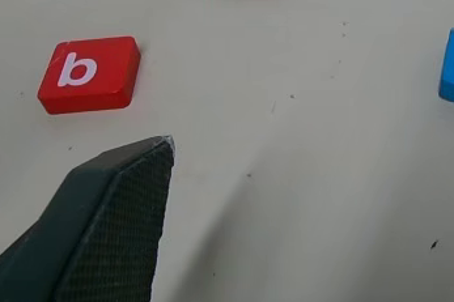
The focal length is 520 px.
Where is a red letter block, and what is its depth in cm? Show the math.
Pixel: (90, 73)
Edge pixels: (43, 79), (136, 71)
Span in the image = √((136 - 43)² + (79 - 71)²) = 93 px
Physical span ≈ 3.3 cm
Distance from the camera = focal length × physical span / span in the image = 520 × 3.3 / 93 = 18.5 cm
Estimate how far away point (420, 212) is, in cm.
14.9
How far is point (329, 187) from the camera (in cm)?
15.7
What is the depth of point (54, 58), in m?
0.195
